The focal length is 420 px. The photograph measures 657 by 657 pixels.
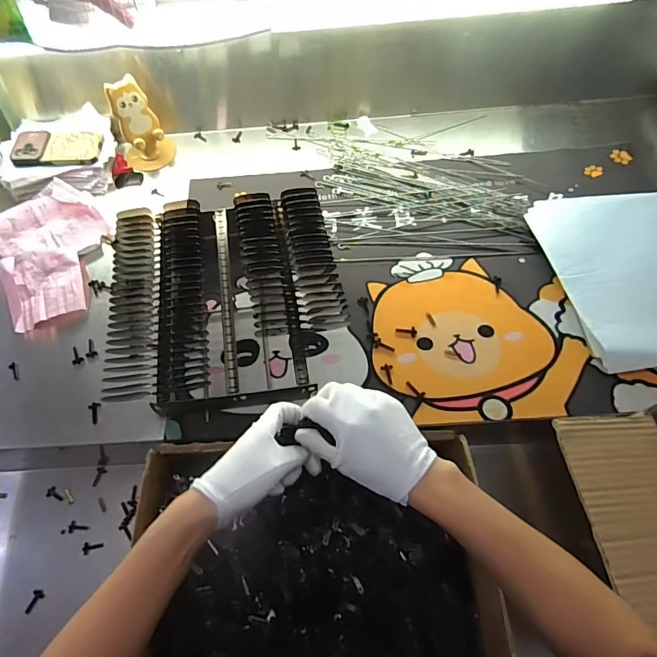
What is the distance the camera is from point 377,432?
378 millimetres

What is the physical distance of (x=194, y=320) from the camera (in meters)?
0.578

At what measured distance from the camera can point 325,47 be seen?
919 millimetres

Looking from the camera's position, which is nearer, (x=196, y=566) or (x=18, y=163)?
(x=196, y=566)

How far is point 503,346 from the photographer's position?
60.9 cm

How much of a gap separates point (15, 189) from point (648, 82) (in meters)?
1.225

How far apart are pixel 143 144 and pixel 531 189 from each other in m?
0.682

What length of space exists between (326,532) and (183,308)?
1.150 ft

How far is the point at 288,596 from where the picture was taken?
49.9 centimetres

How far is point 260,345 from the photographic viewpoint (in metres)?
0.593

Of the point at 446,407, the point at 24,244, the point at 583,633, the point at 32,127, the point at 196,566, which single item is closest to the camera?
the point at 583,633

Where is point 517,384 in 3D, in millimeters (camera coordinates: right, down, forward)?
(245, 73, 588)

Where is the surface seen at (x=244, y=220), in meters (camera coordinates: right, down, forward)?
(-0.120, -0.150, 0.564)

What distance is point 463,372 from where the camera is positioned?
0.593m

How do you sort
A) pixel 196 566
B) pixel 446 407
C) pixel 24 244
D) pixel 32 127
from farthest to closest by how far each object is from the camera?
pixel 32 127, pixel 24 244, pixel 446 407, pixel 196 566

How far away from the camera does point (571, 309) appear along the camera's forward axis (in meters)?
0.630

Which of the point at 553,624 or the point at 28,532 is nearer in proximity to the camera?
the point at 553,624

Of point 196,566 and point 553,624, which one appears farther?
point 196,566

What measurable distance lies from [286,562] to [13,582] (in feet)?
1.336

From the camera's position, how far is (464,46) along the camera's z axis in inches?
34.32

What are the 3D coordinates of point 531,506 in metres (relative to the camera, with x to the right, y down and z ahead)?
(0.361, 0.322, 0.818)

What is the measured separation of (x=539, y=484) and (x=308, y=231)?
621 mm

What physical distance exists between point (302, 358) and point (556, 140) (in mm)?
632
